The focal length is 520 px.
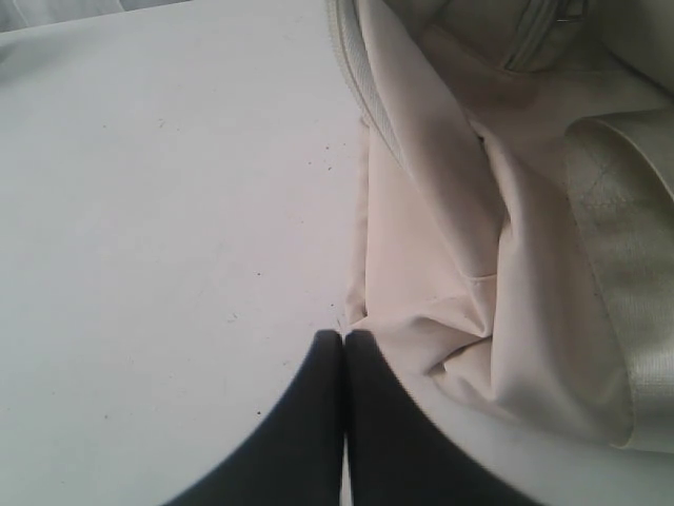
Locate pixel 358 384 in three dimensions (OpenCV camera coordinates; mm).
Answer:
(4, 27, 91)

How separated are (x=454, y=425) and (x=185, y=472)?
0.399 feet

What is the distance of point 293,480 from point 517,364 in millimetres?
138

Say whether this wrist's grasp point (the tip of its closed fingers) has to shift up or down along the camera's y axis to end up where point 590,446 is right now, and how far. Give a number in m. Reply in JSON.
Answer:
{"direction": "down", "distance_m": 0.056}

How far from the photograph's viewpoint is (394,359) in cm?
25.6

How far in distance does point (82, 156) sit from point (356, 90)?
35.9cm

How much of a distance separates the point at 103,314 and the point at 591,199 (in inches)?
10.72

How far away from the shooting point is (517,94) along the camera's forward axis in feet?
0.716

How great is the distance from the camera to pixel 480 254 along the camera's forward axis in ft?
0.606

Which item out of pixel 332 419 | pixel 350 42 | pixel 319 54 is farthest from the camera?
pixel 319 54

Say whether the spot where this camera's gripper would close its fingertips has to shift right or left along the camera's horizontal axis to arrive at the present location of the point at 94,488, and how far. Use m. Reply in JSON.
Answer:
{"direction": "left", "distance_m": 0.111}

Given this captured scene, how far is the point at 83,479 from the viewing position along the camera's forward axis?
242 mm

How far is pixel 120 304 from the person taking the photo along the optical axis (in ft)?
1.047

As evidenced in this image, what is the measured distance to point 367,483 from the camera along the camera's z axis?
6.4cm

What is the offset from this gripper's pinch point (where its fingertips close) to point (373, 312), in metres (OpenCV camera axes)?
(0.018, 0.012, 0.155)

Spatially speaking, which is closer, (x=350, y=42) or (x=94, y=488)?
(x=350, y=42)

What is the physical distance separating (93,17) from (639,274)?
2.482 ft

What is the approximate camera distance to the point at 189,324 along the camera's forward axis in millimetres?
297

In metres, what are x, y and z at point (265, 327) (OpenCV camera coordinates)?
(-0.038, 0.054, 0.285)

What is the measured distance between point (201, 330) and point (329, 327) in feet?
0.240

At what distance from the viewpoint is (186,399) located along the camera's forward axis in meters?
0.262

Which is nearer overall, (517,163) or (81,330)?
(517,163)

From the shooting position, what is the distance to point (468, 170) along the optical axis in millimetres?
177

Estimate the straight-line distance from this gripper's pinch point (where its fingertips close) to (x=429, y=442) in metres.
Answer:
0.048

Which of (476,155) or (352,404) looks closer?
(352,404)

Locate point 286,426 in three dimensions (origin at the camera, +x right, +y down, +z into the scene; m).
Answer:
(-0.007, 0.030, 0.078)

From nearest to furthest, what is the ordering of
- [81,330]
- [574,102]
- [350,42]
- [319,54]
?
[350,42], [574,102], [81,330], [319,54]
